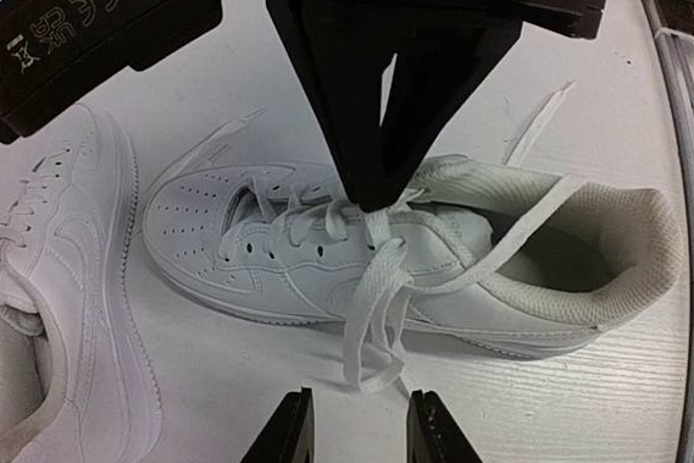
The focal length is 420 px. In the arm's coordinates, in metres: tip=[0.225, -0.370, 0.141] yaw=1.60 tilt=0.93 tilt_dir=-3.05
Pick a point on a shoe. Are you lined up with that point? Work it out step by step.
Shoe: pixel (266, 242)
Where the gripper would land if lowered vertically: (389, 401)
Error right in the picture ≈ -0.049 m
Error up in the picture ≈ 0.067 m
Picture right, in the arm's axes = (cos(yaw), sin(yaw)) = (cos(1.60), sin(1.60)) = (-0.029, 1.000)
Picture up, in the arm's axes = (-sin(yaw), cos(yaw)) = (-1.000, -0.029)
Move = error right × picture right + error up × picture up = -0.049 × (-0.029, 1.000) + 0.067 × (-1.000, -0.029) = (-0.066, -0.051) m
Goal = tip + move = (0.225, -0.370) + (-0.066, -0.051) = (0.159, -0.421) m
Length of the move = √((-0.066)² + (-0.051)²) = 0.083 m
Lined up (within 0.02 m)? 0.083 ≥ 0.02, so no
